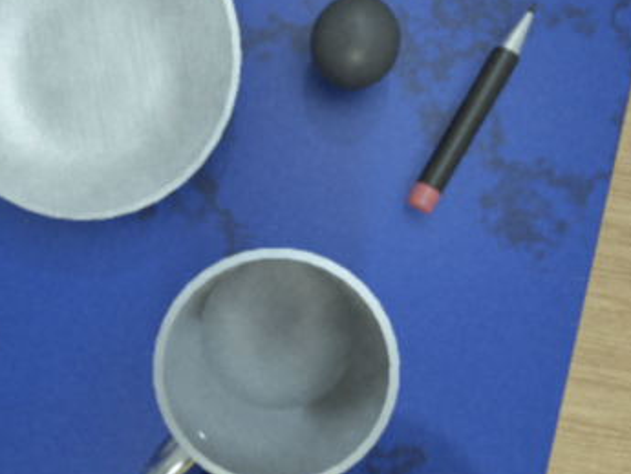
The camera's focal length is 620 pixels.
Operator: The ball near (355,41) or point (597,359), farther from camera?
Robot: Point (597,359)
Operator: distance camera point (57,66)
Report lengths in centimeters. No need to be exact.
Robot: Roughly 30 centimetres
Operator: What's the camera's distance to the mug near (271,374) (centimeters)? No need to be exact.
Robot: Roughly 30 centimetres
